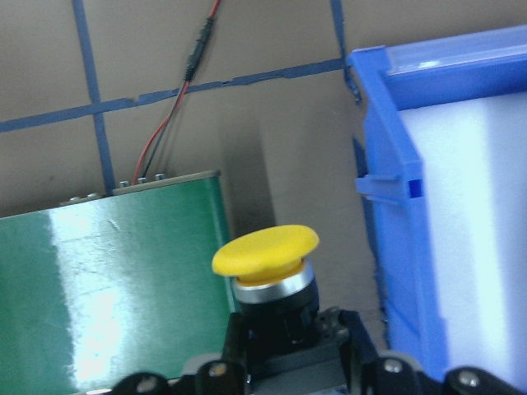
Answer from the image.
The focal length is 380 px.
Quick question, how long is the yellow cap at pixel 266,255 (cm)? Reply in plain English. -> The real-world length of the yellow cap at pixel 266,255 comes to approximately 4.1 centimetres.
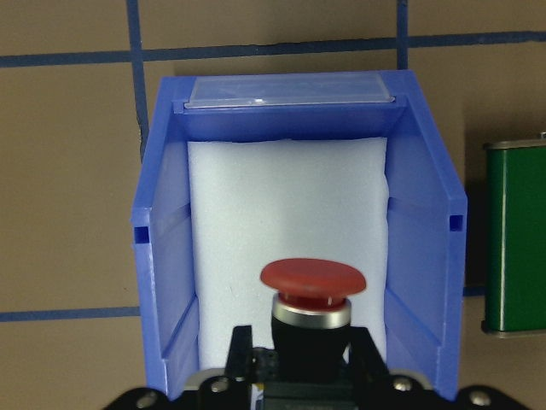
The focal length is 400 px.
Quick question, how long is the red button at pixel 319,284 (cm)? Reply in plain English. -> The real-world length of the red button at pixel 319,284 comes to approximately 3.6 centimetres.
